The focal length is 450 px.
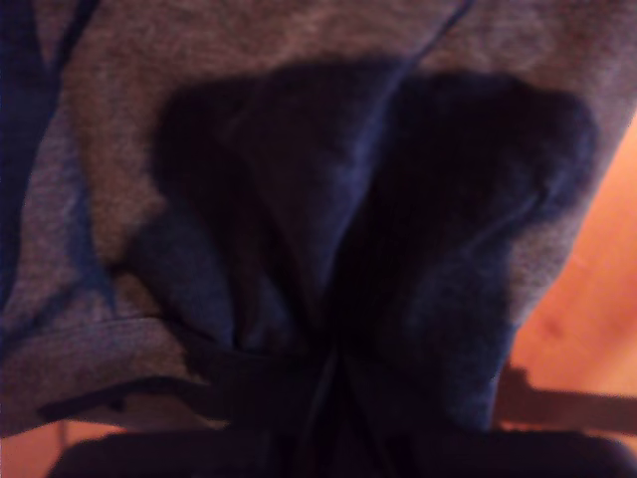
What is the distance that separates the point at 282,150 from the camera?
10.0 cm

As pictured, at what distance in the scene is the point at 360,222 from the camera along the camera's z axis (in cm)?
10.9

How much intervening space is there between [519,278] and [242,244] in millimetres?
67

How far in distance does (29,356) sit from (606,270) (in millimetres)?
152

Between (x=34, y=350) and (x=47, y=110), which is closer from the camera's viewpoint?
(x=47, y=110)

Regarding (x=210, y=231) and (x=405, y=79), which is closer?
(x=405, y=79)

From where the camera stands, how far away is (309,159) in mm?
99

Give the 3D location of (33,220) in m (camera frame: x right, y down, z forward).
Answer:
(-0.073, -0.007, 0.111)

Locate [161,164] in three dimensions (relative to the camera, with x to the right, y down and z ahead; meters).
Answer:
(-0.040, -0.020, 0.107)

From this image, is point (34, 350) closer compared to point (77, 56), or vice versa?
point (77, 56)

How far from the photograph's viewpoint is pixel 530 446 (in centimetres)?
5.4

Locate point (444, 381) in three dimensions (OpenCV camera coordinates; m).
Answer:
(0.029, 0.034, 0.113)

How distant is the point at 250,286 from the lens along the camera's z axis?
11.5 cm

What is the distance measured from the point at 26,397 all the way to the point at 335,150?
113mm

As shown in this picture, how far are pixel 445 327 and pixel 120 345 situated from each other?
0.088 m

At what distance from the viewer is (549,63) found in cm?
8.9

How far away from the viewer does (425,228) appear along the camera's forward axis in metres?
0.104

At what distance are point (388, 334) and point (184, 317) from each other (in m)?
0.054

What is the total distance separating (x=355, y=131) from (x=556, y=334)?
0.075m

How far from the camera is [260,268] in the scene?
11.4cm

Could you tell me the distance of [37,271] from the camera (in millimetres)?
116
